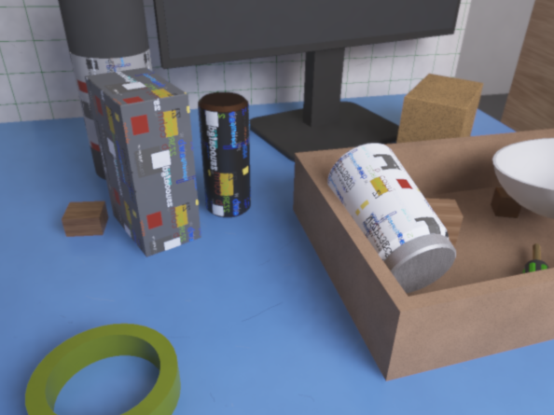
is the surface at <224, 213> more distant from the lens than the box seen at <146, 157>
Return a boolean. -> true
Judge whether the block seen at <505, 204> lies more than 1000 millimetres away from the camera. Return a boolean. -> false
Would the surface at <277, 97> be farther from the viewpoint than the surface at <289, 356>? Return a boolean. -> true
What's the length of the vector from the block seen at <505, 204> to the box seen at <146, 157>? Reply in plain English. -> The actual distance between the block seen at <505, 204> and the box seen at <146, 157> is close to 407 millimetres.
How far is the surface at <393, 200> from where the picture was taken? Reply in plain English. -> The surface at <393, 200> appears at a camera distance of 412 millimetres.
In terms of distance from the camera, by what margin does the surface at <186, 83> exceed the surface at <147, 76>? Reply in plain English. -> Measured from the camera, the surface at <186, 83> sits behind the surface at <147, 76> by 345 millimetres.
Please compute the straight-line distance between the surface at <147, 76> and the surface at <488, 325>. Reply in plain English. -> Taking depth into account, the surface at <147, 76> and the surface at <488, 325> are 385 millimetres apart.
For this image, determine the depth of the surface at <488, 325>. Reply in plain English. -> The surface at <488, 325> lies at roughly 368 millimetres from the camera.
